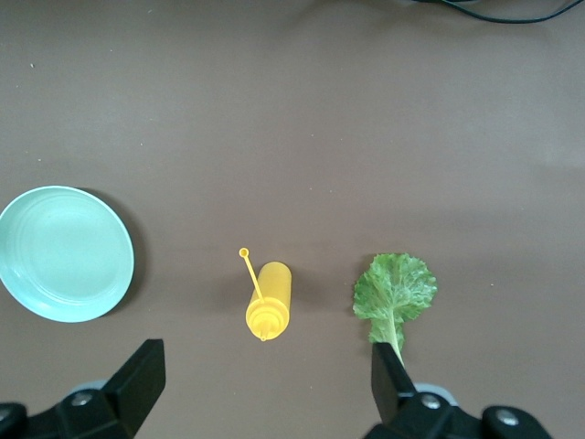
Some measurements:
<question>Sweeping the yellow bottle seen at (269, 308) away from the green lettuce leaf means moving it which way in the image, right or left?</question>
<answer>left</answer>
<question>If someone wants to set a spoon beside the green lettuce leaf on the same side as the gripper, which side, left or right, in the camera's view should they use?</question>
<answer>left</answer>
